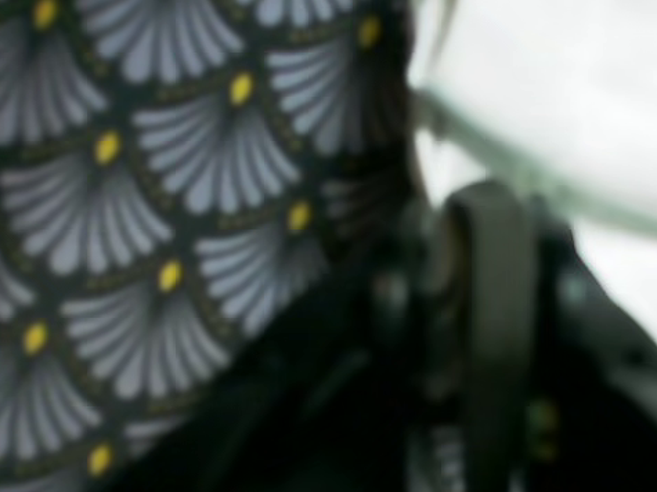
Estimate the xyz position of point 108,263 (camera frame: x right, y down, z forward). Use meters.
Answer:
(-0.042, 0.004, 0.158)

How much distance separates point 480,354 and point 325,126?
76mm

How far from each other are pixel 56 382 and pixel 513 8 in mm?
117

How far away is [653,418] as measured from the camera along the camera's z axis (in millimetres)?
70

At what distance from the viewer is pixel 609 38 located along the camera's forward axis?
0.15 meters

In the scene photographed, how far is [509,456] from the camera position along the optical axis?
0.10m

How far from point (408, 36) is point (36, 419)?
0.11 m

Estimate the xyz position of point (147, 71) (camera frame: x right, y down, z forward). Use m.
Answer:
(-0.034, -0.034, 0.157)

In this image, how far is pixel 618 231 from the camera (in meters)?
0.15

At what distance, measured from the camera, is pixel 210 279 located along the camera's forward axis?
15.8 centimetres

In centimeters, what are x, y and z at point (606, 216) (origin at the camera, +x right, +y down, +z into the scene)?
(5.6, -0.6, 14.6)

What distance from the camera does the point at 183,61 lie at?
0.515ft

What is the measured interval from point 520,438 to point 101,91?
0.11 meters

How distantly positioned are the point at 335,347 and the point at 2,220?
0.10 meters

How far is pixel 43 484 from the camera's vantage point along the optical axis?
16.0 centimetres

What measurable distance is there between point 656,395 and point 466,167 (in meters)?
0.08

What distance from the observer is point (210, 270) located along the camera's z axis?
158 mm

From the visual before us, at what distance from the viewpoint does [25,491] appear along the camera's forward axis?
0.523ft
